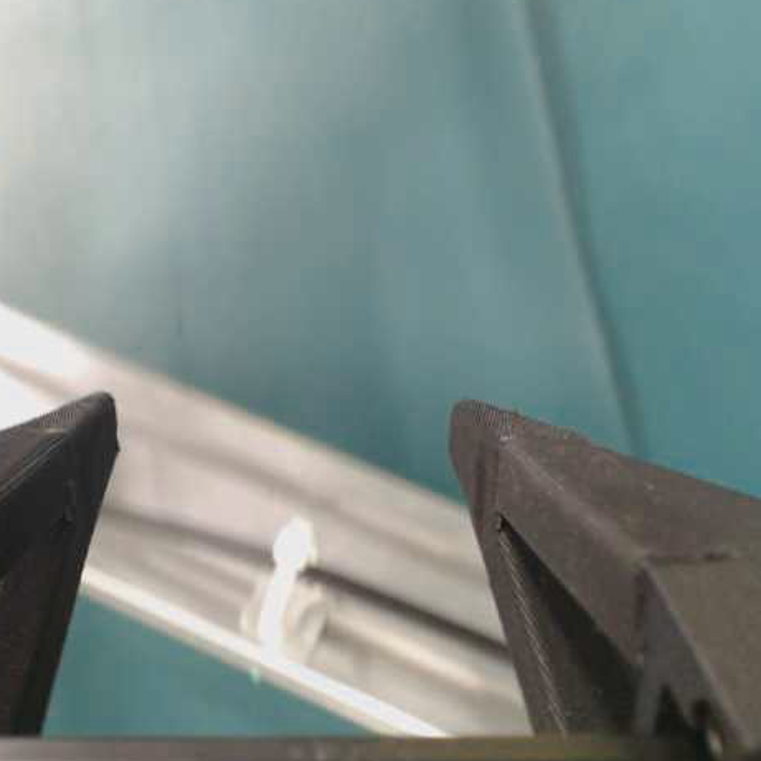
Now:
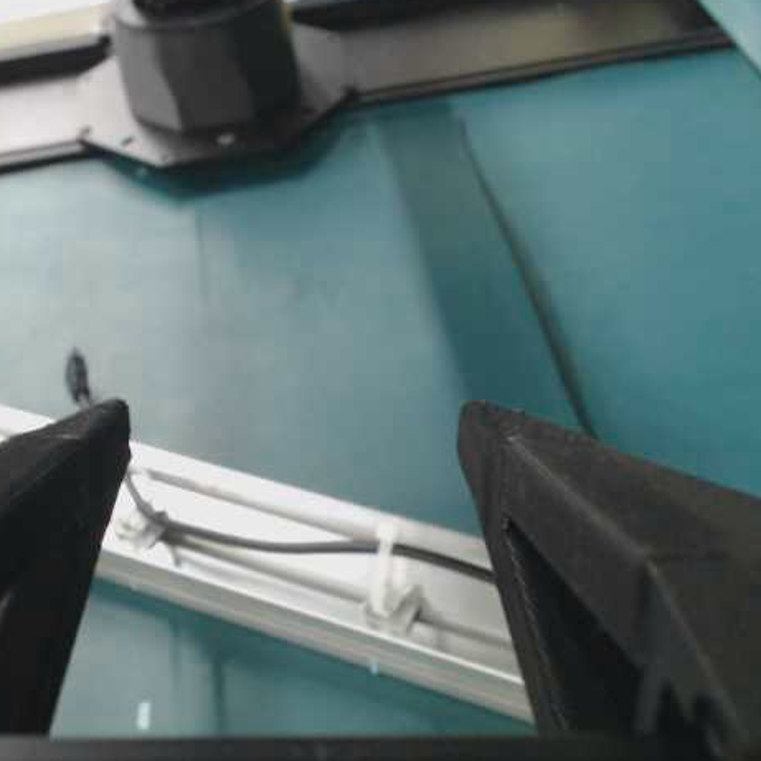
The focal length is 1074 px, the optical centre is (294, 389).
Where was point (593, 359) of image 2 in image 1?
[610, 156]
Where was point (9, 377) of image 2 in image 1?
out of view
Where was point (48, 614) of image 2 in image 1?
on the gripper
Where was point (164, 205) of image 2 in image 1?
out of view
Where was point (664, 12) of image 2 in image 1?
out of view
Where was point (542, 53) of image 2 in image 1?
out of view
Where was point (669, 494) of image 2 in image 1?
on the gripper
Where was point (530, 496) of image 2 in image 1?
on the gripper
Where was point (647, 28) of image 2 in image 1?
out of view
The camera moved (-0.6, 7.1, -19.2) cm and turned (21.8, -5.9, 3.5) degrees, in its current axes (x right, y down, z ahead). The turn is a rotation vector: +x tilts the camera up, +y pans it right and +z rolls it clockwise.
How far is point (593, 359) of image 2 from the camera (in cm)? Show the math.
Same point in image 1: (610, 156)
Lens distortion: small
Without the rotation = (610, 156) rotated by (-21.8, 5.9, -3.5) degrees = (728, 546)
Parallax in y = 546 − 359 = 187 px
Pixels from centre = 546 − 389 = 157 px
Depth = (focal length × move down − pixels from centre × move ahead) / parallax = (1074 × 7.1 − 157 × (-19.2)) / 187 = (7625.4 − (-3014.4)) / 187 = 10639.8 / 187 = 56.9 cm
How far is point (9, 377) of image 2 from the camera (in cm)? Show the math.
Same point in image 1: out of view, so can't triangulate
Depth by eye ≈ 61.1 cm
